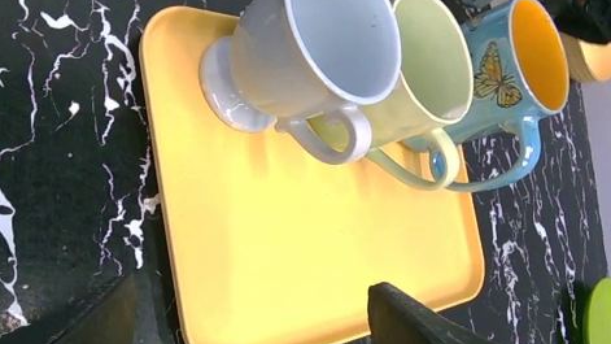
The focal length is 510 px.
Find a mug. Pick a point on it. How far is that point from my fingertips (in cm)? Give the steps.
Where the fingertips would meet: at (254, 295), depth ≈ 14.9 cm
Mug: at (341, 61), depth ≈ 29.8 cm
Forward = object depth - fingertip depth = 29.8 - 14.9 = 14.9 cm
Right of the fingertips ≈ 4.9 cm
Down from the fingertips ≈ -11.8 cm
Straight-line distance = √(forward² + right² + down²) = √(14.9² + 4.9² + (-11.8)²) = 19.6 cm
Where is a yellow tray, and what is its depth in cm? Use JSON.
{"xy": [280, 236], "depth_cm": 33.2}
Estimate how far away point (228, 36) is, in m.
0.322
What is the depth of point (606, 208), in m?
0.686
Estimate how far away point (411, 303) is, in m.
0.122
